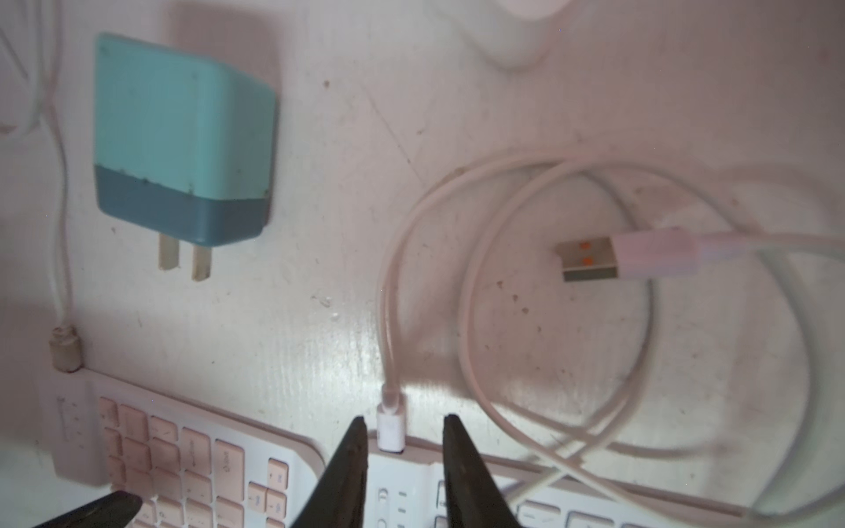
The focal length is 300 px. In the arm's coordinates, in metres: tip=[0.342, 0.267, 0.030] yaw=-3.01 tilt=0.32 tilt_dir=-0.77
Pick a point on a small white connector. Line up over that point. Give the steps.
Small white connector: pixel (390, 430)
Spot straight below the gripper: (419, 398)
Error right in the image ≈ -0.010 m
Error up in the image ≈ -0.011 m
Image right, in the arm's axes = (cos(yaw), sin(yaw)) = (cos(-3.01), sin(-3.01)) = (-0.991, -0.131)
Image up, in the arm's axes = (-sin(yaw), cos(yaw)) = (0.131, -0.991)
Move = error right · image right + error up · image up = -0.010 · (-0.991, -0.131) + (-0.011) · (0.131, -0.991) = (0.008, 0.012) m
Goal = tip + move = (0.342, 0.267) + (0.008, 0.012) = (0.350, 0.279) m
Distance to move = √(0.008² + 0.012²) = 0.014 m
Already lined up (within 0.02 m)? 0.014 < 0.02, so yes
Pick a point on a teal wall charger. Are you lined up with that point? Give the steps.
Teal wall charger: pixel (183, 137)
Spot straight below the gripper: (419, 398)
Error right in the image ≈ -0.059 m
Error up in the image ≈ 0.083 m
Image right, in the arm's axes = (cos(yaw), sin(yaw)) = (cos(-3.01), sin(-3.01)) = (-0.991, -0.131)
Image up, in the arm's axes = (-sin(yaw), cos(yaw)) = (0.131, -0.991)
Move = error right · image right + error up · image up = -0.059 · (-0.991, -0.131) + 0.083 · (0.131, -0.991) = (0.069, -0.075) m
Goal = tip + move = (0.342, 0.267) + (0.069, -0.075) = (0.411, 0.192) m
Distance to move = √(0.069² + (-0.075)²) = 0.102 m
Lined up (within 0.02 m)? 0.102 ≥ 0.02, so no
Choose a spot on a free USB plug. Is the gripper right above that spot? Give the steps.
Free USB plug: pixel (590, 258)
Spot straight below the gripper: (419, 398)
Error right in the image ≈ 0.051 m
Error up in the image ≈ 0.053 m
Image right, in the arm's axes = (cos(yaw), sin(yaw)) = (cos(-3.01), sin(-3.01)) = (-0.991, -0.131)
Image up, in the arm's axes = (-sin(yaw), cos(yaw)) = (0.131, -0.991)
Move = error right · image right + error up · image up = 0.051 · (-0.991, -0.131) + 0.053 · (0.131, -0.991) = (-0.044, -0.059) m
Goal = tip + move = (0.342, 0.267) + (-0.044, -0.059) = (0.298, 0.208) m
Distance to move = √((-0.044)² + (-0.059)²) = 0.074 m
Lined up (within 0.02 m)? 0.074 ≥ 0.02, so no
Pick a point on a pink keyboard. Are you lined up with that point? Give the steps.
Pink keyboard: pixel (183, 460)
Spot straight below the gripper: (419, 398)
Error right in the image ≈ -0.111 m
Error up in the image ≈ -0.045 m
Image right, in the arm's axes = (cos(yaw), sin(yaw)) = (cos(-3.01), sin(-3.01)) = (-0.991, -0.131)
Image up, in the arm's axes = (-sin(yaw), cos(yaw)) = (0.131, -0.991)
Move = error right · image right + error up · image up = -0.111 · (-0.991, -0.131) + (-0.045) · (0.131, -0.991) = (0.104, 0.059) m
Goal = tip + move = (0.342, 0.267) + (0.104, 0.059) = (0.446, 0.326) m
Distance to move = √(0.104² + 0.059²) = 0.120 m
Lined up (within 0.02 m)? 0.120 ≥ 0.02, so no
